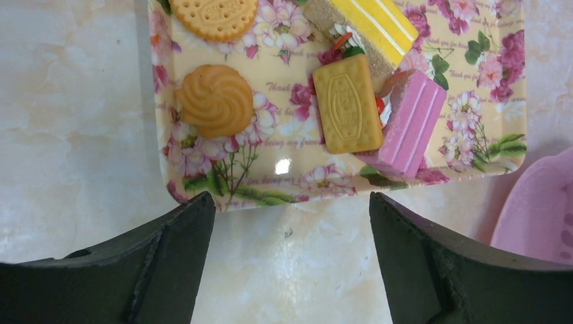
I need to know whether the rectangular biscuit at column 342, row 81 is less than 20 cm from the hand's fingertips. Yes.
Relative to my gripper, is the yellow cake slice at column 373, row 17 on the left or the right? right
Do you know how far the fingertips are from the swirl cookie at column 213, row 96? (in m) About 0.068 m from the swirl cookie at column 213, row 96.
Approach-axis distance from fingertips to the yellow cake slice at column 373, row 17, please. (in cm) 9.5 cm ahead.
